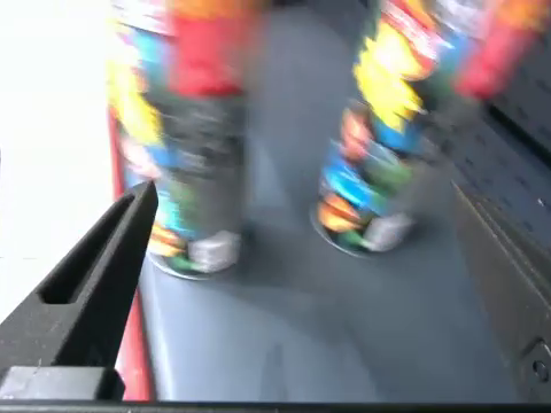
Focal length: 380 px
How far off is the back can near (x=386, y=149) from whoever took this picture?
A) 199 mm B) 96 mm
A
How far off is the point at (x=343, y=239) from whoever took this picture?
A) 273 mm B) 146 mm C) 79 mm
A
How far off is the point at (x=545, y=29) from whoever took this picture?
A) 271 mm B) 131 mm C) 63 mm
A
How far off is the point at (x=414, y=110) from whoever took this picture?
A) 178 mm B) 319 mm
A
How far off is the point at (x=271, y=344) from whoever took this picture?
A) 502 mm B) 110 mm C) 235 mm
C
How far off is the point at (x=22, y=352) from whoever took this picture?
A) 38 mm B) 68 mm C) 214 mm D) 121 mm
B
